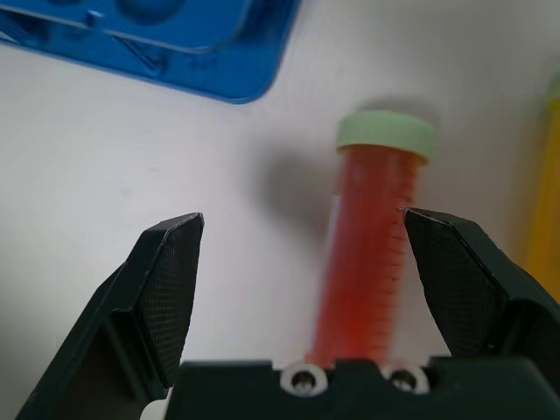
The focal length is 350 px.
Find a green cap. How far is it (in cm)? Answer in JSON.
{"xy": [388, 129], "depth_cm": 10.8}
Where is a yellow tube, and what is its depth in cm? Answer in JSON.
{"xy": [543, 257], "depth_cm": 11.3}
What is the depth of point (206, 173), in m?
0.15
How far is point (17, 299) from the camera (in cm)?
16.4
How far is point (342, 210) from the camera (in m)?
0.12
